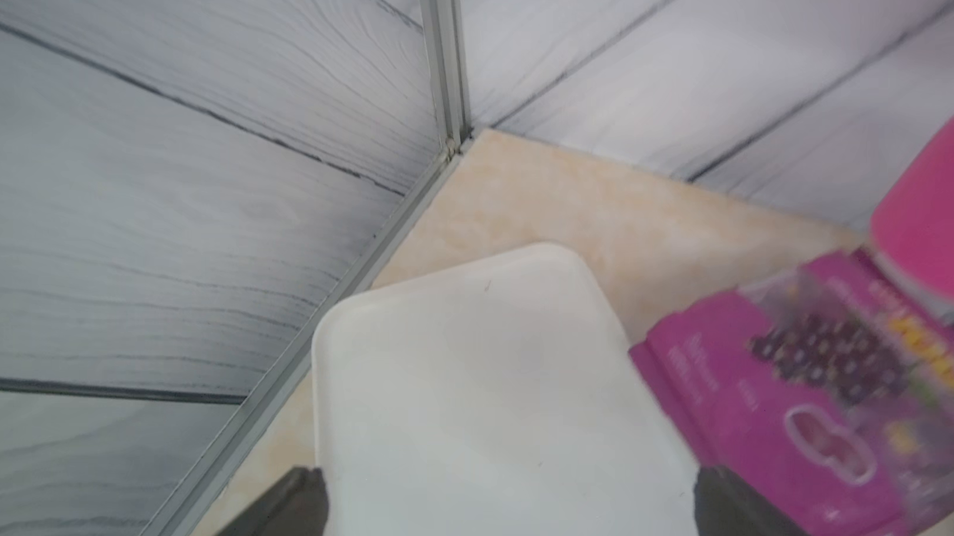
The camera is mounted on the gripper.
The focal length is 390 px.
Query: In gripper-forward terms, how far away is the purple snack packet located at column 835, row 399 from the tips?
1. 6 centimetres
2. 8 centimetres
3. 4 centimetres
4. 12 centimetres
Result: 2
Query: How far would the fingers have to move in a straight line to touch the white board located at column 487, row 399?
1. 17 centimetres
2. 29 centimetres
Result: 1
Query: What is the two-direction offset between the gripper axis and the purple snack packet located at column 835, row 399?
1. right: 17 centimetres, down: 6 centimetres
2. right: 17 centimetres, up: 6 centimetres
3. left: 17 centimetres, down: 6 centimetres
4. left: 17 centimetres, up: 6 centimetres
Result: 1
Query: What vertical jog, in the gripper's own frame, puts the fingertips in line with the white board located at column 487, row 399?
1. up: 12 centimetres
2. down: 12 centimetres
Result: 2
